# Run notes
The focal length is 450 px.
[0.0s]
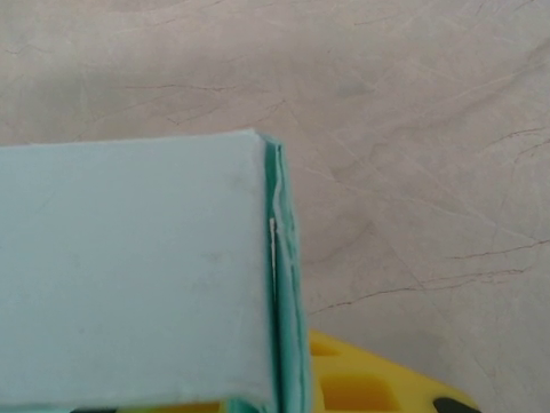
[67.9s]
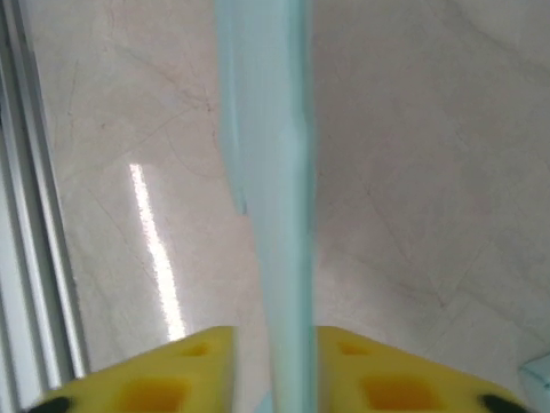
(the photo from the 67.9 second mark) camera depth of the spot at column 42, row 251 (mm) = 388
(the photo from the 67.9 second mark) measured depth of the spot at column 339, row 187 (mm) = 349
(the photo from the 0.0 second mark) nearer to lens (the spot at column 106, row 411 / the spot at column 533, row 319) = spot at column 106, row 411
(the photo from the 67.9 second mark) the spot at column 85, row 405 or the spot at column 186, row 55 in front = spot at column 85, row 405
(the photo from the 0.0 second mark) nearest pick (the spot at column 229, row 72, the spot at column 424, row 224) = spot at column 424, row 224
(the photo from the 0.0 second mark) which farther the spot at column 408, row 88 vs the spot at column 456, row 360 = spot at column 408, row 88
